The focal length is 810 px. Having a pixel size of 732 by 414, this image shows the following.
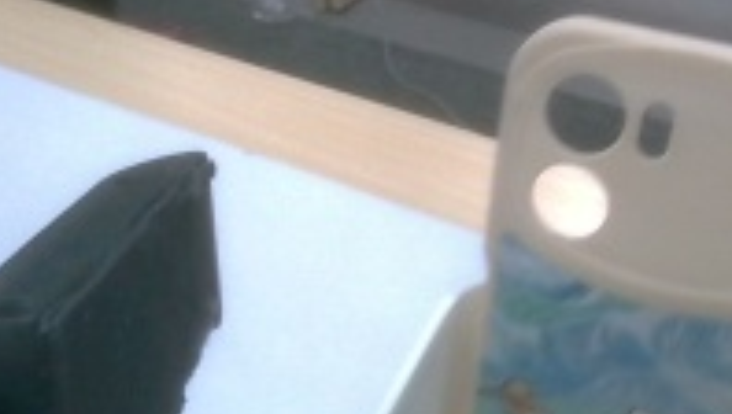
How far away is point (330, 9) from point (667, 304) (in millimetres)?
1812

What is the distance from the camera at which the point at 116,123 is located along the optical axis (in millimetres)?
431

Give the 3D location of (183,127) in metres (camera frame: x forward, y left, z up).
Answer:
(0.427, 0.093, 0.042)

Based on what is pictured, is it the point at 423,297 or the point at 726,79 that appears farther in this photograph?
the point at 423,297

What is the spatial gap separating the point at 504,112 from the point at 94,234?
11.7 centimetres

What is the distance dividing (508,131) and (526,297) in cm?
4.3

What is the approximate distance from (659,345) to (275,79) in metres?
0.36

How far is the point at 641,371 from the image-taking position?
0.19m

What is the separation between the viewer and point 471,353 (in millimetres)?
212

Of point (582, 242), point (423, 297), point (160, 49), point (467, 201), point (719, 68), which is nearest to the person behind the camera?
point (719, 68)

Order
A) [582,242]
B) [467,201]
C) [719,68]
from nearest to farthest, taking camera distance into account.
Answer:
1. [719,68]
2. [582,242]
3. [467,201]

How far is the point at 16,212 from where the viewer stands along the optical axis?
37.9 centimetres

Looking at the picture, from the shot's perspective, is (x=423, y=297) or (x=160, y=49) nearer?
(x=423, y=297)

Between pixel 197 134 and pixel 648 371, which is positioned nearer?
pixel 648 371

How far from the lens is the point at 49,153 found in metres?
0.41

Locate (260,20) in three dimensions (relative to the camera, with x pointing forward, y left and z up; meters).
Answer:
(1.885, 0.242, 0.437)

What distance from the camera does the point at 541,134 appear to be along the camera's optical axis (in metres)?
0.18

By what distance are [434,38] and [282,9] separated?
369 mm

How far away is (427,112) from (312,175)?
1236 mm

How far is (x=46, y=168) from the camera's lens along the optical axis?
0.40 m

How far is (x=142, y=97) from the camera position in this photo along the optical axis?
48.1 cm

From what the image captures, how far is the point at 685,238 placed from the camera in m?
0.17

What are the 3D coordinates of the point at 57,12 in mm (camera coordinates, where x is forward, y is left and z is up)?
(562, 208, 133)
